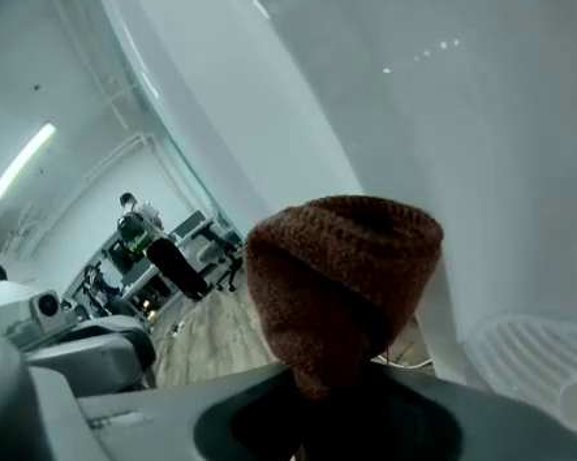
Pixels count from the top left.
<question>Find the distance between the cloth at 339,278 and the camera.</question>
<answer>Maybe 0.07 m.</answer>
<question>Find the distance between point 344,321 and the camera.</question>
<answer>Maybe 0.06 m.</answer>
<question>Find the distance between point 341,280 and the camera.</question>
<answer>Maybe 0.07 m.</answer>
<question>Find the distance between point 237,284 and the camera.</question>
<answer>Maybe 2.07 m.</answer>
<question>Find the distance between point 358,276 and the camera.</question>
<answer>Maybe 0.06 m.</answer>
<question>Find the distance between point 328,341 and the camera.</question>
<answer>Maybe 0.06 m.</answer>
